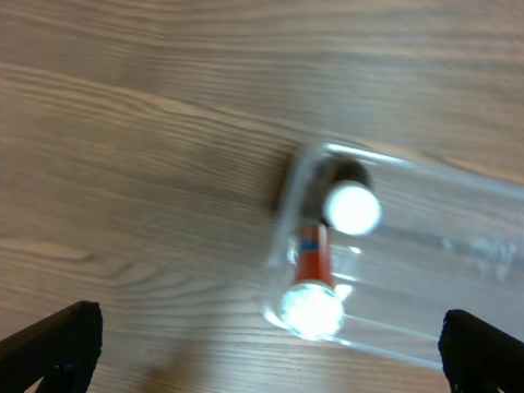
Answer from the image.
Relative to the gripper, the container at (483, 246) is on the right.
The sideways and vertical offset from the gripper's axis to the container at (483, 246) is 20 centimeters to the right and 11 centimeters down.
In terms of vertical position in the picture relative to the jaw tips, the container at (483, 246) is further up.
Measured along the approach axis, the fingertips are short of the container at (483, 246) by 20 centimeters.
